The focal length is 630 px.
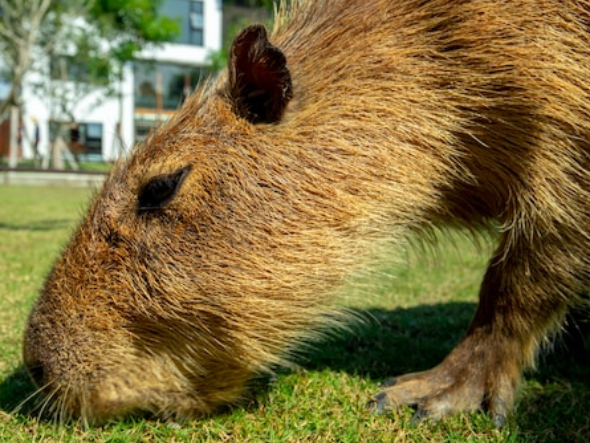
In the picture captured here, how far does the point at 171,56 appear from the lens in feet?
109

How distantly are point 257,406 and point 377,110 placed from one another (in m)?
1.12

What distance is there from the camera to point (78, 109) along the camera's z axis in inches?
1159

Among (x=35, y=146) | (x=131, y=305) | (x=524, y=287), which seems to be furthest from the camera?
(x=35, y=146)

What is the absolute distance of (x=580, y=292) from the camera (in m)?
2.31

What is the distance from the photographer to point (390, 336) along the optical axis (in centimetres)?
335

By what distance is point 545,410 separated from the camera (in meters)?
2.36

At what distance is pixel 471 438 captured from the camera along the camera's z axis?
6.89 feet

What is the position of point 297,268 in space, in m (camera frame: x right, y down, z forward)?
(0.01, 0.15, 2.01)

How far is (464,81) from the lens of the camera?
2.16m

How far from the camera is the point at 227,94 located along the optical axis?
2.13 m

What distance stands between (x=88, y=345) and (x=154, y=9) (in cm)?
2314

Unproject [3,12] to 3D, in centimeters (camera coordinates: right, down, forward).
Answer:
(-924, -662, 1950)

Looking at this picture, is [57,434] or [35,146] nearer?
[57,434]

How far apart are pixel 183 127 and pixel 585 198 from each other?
1355mm

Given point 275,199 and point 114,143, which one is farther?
point 114,143

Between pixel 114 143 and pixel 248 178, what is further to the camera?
pixel 114 143

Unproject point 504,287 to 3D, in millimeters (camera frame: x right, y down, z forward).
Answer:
(759, 239, 2335)

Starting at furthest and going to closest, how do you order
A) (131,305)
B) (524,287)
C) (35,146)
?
1. (35,146)
2. (524,287)
3. (131,305)

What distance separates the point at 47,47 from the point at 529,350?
22.4m

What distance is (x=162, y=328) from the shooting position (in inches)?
76.6

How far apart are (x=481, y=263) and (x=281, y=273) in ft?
14.6

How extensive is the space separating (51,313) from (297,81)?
1131mm
